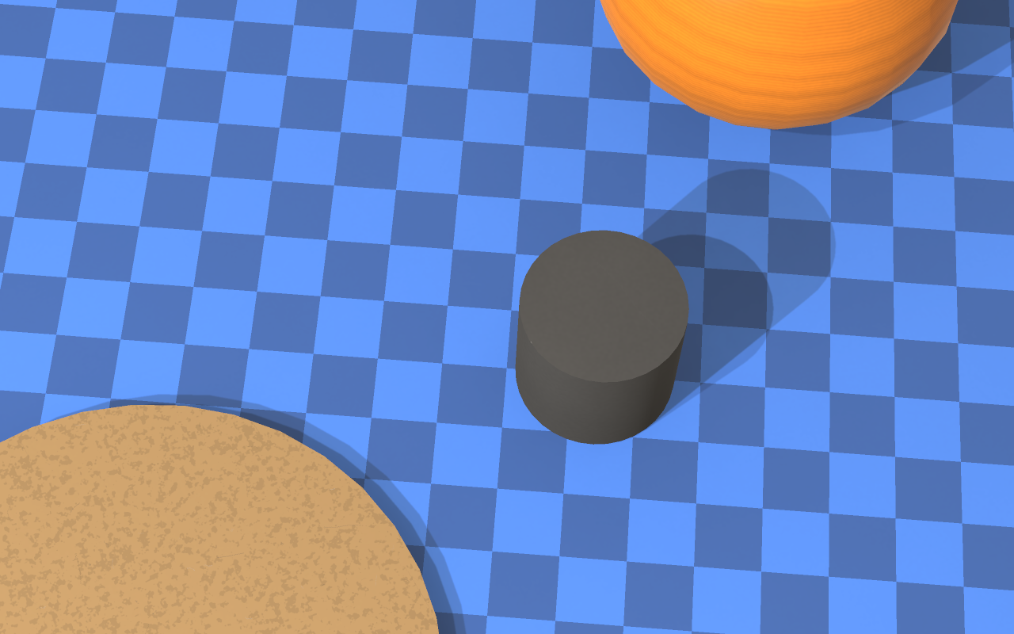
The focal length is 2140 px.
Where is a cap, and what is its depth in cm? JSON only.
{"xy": [600, 336], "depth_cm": 34.5}
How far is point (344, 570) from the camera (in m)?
0.35
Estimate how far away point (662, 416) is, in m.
0.37
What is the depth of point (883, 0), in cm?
34.9
